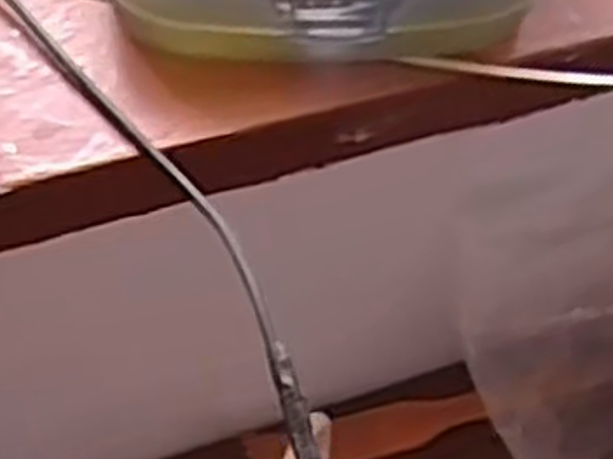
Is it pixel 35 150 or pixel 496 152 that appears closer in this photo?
pixel 35 150

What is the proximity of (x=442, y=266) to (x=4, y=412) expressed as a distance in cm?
18.9

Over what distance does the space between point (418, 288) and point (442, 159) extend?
0.180ft

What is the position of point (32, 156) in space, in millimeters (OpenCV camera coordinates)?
(-87, -23, 373)

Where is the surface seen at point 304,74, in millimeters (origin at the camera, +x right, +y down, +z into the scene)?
(-1, -54, 408)

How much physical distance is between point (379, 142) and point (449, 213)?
0.084 metres

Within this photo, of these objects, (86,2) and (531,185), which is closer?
(86,2)

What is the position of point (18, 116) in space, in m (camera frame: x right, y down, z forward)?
(-0.093, -0.037, 0.381)

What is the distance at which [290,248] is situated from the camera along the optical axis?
0.477m

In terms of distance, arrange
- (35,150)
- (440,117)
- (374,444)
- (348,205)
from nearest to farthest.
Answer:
(35,150), (440,117), (348,205), (374,444)

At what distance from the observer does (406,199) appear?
0.482m

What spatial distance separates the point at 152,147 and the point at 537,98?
0.135 meters

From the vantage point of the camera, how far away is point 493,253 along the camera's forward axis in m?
0.490

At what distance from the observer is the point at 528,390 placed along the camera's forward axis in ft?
1.644

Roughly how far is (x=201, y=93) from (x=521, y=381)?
198mm

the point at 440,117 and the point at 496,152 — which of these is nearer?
the point at 440,117

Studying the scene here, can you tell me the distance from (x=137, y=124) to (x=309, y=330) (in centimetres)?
14.1

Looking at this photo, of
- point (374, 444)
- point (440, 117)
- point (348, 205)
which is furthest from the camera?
point (374, 444)

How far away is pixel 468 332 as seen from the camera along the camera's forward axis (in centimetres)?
49.3

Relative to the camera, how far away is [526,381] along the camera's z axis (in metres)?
0.501

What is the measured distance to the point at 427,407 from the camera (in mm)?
539

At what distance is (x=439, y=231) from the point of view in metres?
0.485

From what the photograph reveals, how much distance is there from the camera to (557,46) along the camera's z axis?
0.419m
